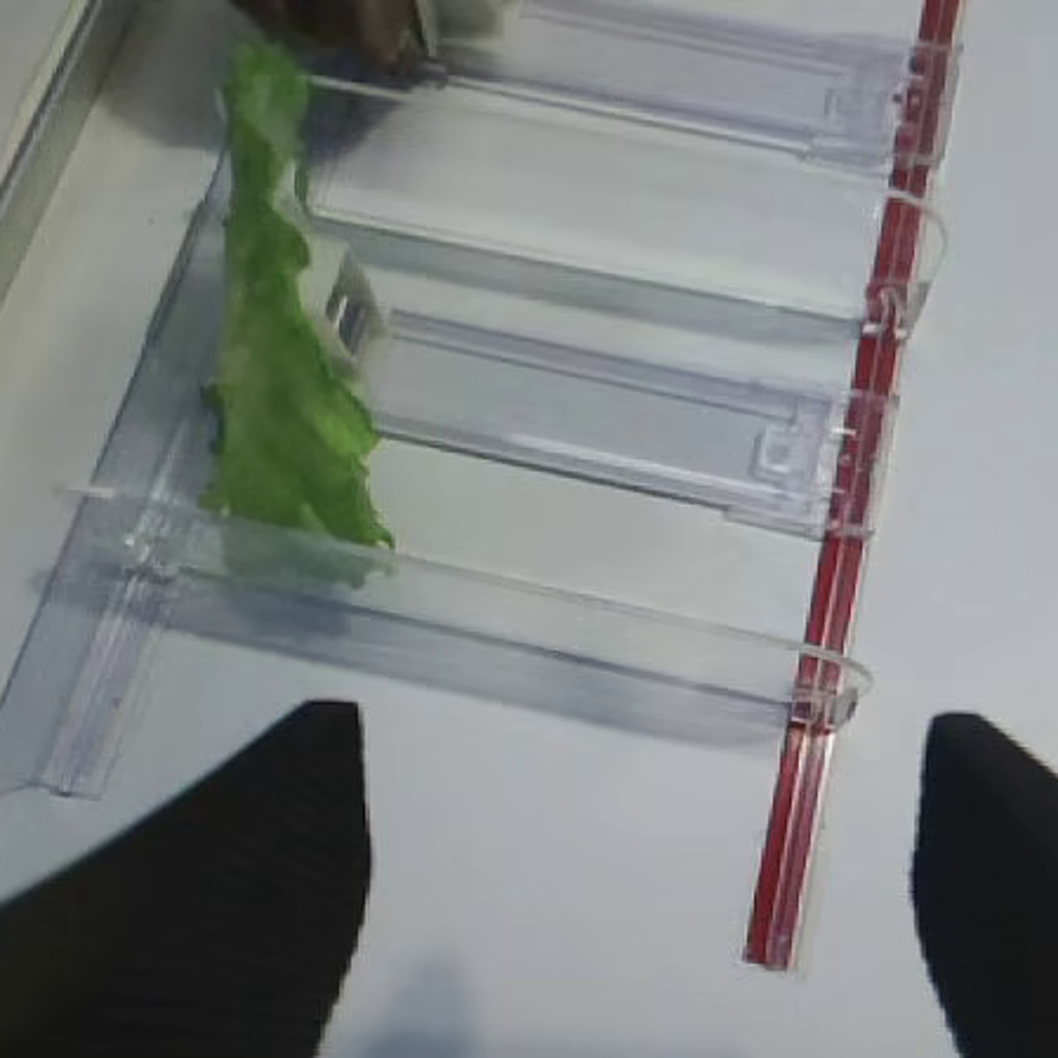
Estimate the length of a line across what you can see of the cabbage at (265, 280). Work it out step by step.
True span: about 9.6 cm
Edges: (235, 53), (299, 532)
Apparent span = sqrt((299 - 235)^2 + (532 - 53)^2) = 483 px
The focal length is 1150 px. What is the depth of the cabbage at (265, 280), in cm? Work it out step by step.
Depth = focal length * true span / apparent span = 1150 * 9.6 / 483 = 22.9 cm
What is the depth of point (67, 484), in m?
0.291
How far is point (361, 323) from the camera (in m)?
0.298
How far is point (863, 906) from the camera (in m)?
0.262
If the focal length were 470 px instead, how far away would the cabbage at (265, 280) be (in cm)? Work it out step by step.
Depth = focal length * true span / apparent span = 470 * 9.6 / 483 = 9.3 cm
